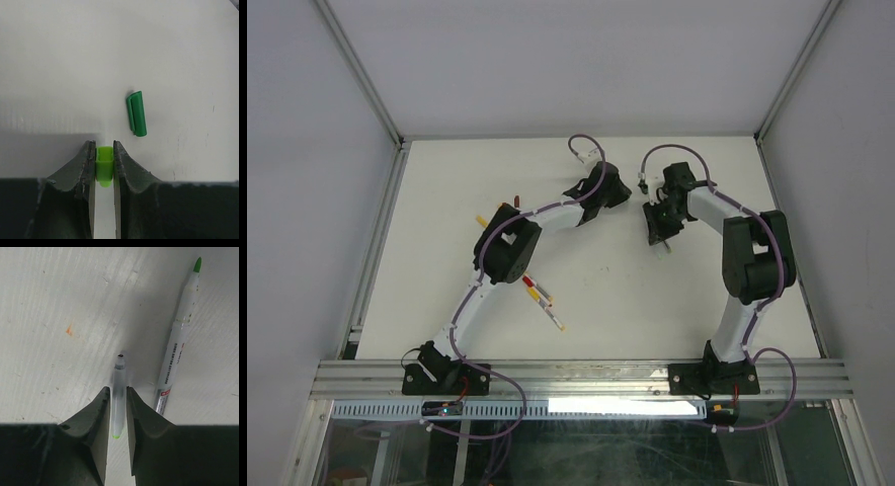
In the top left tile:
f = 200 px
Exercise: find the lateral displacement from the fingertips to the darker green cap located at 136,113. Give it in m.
0.027m to the right
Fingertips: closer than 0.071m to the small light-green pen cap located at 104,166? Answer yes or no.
yes
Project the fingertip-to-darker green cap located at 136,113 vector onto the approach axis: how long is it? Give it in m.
0.037m
